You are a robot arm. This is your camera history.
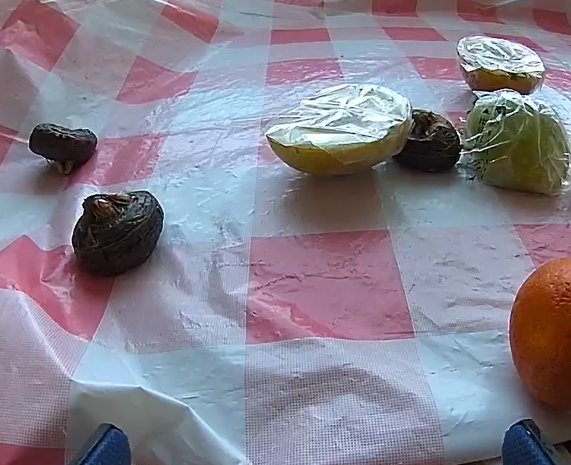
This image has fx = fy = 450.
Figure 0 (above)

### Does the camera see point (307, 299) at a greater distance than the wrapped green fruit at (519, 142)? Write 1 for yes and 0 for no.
0

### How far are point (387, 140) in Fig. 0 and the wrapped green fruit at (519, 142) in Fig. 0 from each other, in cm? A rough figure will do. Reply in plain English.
Straight-line distance, point (387, 140) in Fig. 0 to the wrapped green fruit at (519, 142) in Fig. 0: 6 cm.

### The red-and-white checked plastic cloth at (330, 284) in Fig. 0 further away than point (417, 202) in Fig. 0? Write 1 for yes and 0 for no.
0

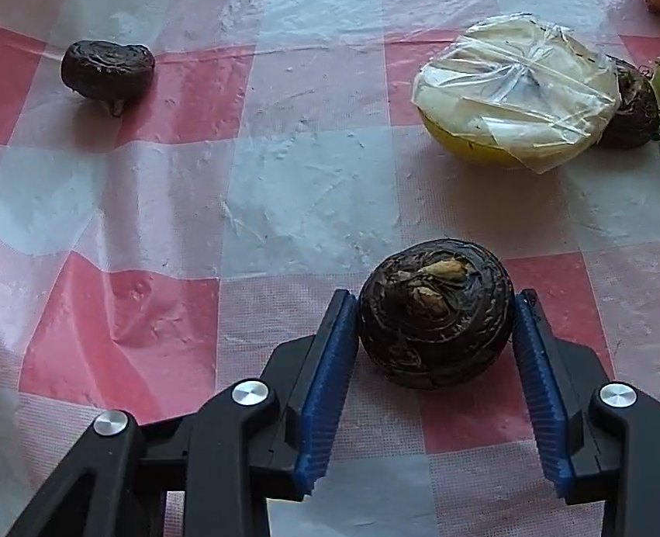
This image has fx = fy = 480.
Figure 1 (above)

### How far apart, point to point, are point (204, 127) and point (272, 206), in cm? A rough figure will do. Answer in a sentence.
The real-world distance between point (204, 127) and point (272, 206) is approximately 5 cm.

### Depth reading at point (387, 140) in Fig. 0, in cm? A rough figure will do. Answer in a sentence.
Point (387, 140) in Fig. 0 appears at a camera distance of 19 cm.

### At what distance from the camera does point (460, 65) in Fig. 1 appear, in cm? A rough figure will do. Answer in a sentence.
The camera sees point (460, 65) in Fig. 1 at a depth of 14 cm.

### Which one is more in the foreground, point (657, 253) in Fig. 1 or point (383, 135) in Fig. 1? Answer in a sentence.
Between point (657, 253) in Fig. 1 and point (383, 135) in Fig. 1, the one closer to the camera is point (657, 253) in Fig. 1.

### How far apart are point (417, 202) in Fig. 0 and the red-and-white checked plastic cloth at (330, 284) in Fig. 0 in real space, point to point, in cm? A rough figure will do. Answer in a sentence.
A string stretched from point (417, 202) in Fig. 0 to the red-and-white checked plastic cloth at (330, 284) in Fig. 0 would measure 6 cm.

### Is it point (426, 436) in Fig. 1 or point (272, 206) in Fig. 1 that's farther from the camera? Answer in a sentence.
Of the pair point (426, 436) in Fig. 1 and point (272, 206) in Fig. 1, the one farther out is point (272, 206) in Fig. 1.

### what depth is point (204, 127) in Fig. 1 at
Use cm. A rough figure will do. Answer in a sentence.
Point (204, 127) in Fig. 1 appears at a camera distance of 18 cm.

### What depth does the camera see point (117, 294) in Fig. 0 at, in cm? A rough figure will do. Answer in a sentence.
In camera coordinates, point (117, 294) in Fig. 0 has a depth of 17 cm.

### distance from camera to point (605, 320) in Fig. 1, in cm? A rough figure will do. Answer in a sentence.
The camera sees point (605, 320) in Fig. 1 at a depth of 12 cm.

